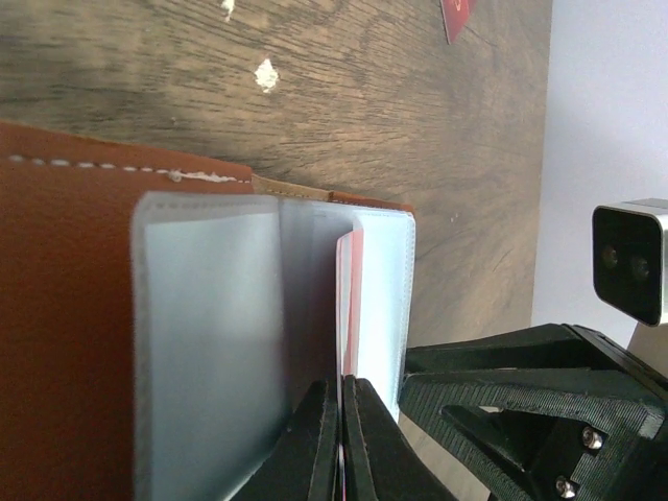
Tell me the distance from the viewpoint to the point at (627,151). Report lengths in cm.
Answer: 48.8 cm
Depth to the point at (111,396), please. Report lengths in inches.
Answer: 2.4 in
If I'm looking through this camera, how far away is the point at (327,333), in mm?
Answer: 105 mm
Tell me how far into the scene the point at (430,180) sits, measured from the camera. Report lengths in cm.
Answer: 19.3 cm
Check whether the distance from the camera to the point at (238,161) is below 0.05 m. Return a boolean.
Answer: false
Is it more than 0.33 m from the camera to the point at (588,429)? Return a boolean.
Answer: false
